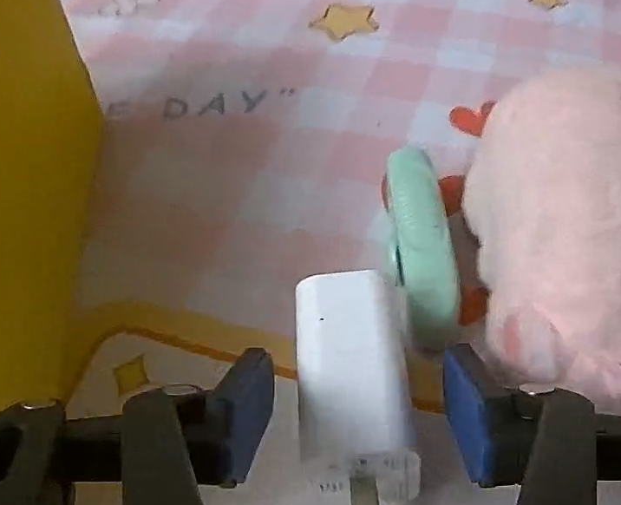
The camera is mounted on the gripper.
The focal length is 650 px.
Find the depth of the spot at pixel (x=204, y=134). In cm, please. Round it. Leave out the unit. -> 28
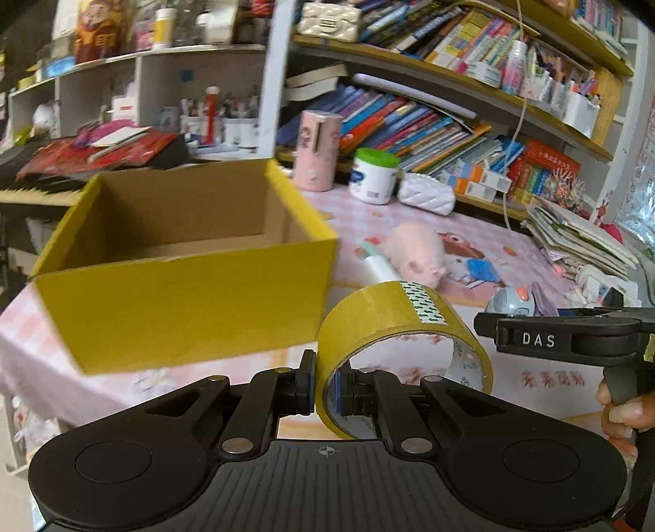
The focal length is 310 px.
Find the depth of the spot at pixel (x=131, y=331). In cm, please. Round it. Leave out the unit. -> 21
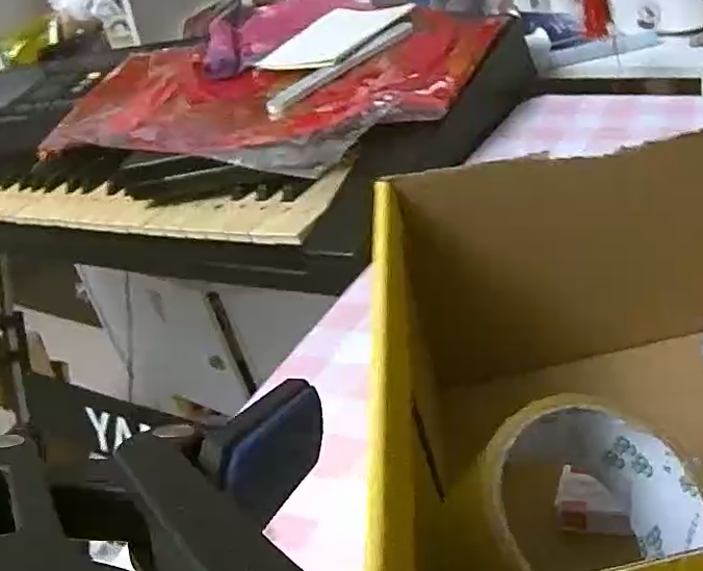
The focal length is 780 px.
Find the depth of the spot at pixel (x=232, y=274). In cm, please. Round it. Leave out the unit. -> 60
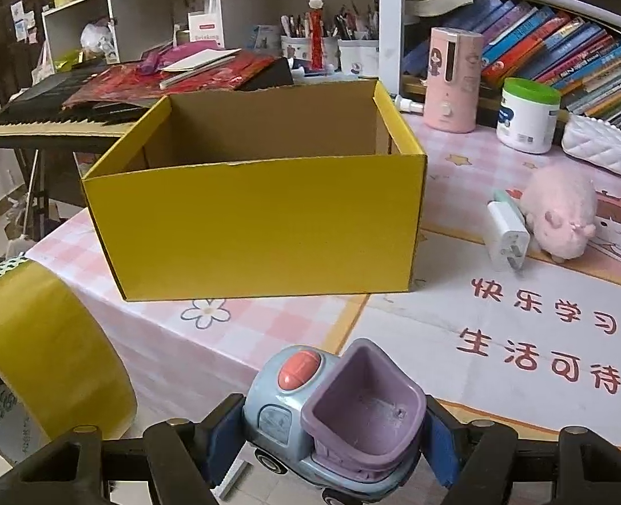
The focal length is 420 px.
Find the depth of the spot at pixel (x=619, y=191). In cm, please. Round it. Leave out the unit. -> 51
